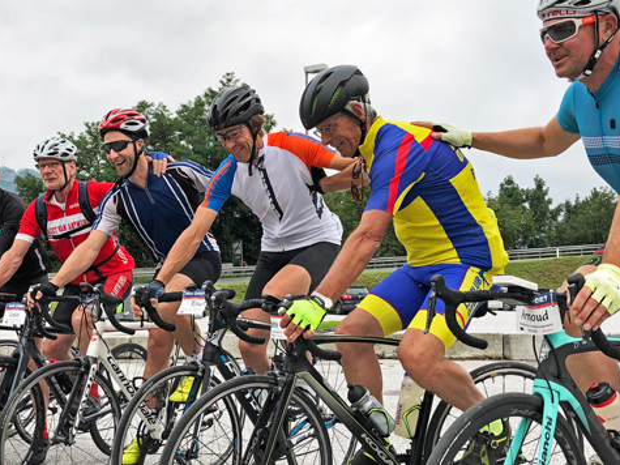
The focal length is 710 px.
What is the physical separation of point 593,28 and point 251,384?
1941 mm

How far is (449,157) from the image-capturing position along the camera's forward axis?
347cm

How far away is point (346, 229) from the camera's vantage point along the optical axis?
45.2 metres

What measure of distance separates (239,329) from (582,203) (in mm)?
78622

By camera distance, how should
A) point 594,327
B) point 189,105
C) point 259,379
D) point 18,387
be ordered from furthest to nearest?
1. point 189,105
2. point 18,387
3. point 259,379
4. point 594,327

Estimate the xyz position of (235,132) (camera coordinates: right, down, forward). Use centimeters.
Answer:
(-45, -61, 432)

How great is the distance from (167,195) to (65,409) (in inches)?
62.4

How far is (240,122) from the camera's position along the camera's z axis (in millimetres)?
4277

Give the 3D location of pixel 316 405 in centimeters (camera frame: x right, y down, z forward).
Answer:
(3, 79, 329)

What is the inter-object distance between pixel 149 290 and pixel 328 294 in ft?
3.84

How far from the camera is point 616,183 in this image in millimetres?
3089

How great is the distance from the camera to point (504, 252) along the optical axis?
3.62 m

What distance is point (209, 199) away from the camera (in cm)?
442

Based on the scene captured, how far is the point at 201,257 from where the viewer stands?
494 cm

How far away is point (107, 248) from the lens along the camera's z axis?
5251 mm

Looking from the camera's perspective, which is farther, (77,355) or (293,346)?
(77,355)

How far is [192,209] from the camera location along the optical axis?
4.99 meters

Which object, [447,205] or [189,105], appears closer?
[447,205]

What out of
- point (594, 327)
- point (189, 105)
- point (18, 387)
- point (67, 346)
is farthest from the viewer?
point (189, 105)

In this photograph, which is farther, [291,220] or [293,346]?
[291,220]

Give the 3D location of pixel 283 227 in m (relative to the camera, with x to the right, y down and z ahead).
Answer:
(-0.17, -0.03, 4.48)

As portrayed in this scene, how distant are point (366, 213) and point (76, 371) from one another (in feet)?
6.80

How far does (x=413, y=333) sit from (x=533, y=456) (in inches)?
29.8
